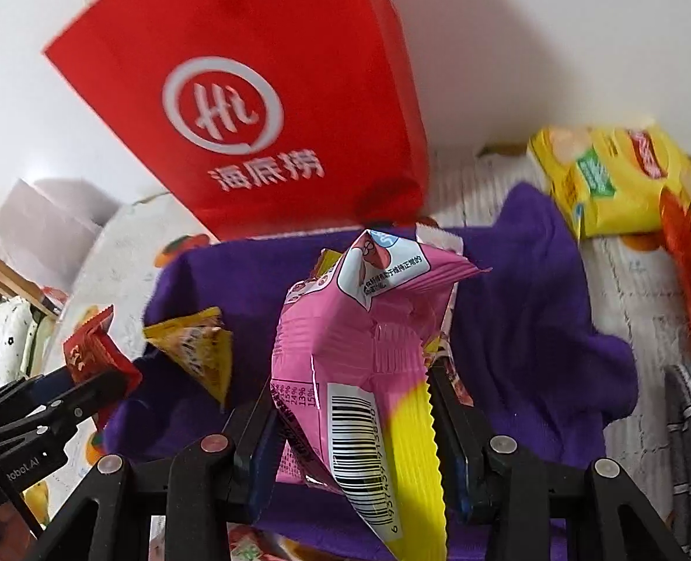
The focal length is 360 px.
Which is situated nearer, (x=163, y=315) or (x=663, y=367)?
(x=663, y=367)

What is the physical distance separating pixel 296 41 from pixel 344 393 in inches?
7.06

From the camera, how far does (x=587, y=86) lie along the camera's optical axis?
250 millimetres

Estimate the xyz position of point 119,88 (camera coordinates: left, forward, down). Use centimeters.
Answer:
(16.1, 19.0, -13.5)

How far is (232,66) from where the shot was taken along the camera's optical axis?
17.9cm

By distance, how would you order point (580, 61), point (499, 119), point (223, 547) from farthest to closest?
point (499, 119)
point (580, 61)
point (223, 547)

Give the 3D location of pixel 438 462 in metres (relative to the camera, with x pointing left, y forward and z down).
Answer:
(-0.023, 0.080, 0.046)

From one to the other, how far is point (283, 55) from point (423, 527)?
22.2 cm

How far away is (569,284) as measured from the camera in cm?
19.6

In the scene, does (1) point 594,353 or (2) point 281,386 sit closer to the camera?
(2) point 281,386

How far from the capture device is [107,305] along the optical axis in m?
0.379

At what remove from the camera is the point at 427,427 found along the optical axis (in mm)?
85

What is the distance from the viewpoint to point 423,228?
23.3 centimetres

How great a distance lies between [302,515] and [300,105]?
25.3 cm

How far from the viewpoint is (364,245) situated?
104mm

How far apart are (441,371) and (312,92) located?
176mm

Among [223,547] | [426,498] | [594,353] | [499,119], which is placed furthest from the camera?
[499,119]

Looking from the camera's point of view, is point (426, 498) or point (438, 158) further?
point (438, 158)

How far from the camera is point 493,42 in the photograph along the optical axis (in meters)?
0.246

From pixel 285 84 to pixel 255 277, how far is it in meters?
0.164

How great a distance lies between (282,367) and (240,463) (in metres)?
0.031

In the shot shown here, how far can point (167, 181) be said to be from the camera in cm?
28.9

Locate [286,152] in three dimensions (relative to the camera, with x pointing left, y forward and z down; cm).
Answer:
(4.3, 24.4, -9.1)
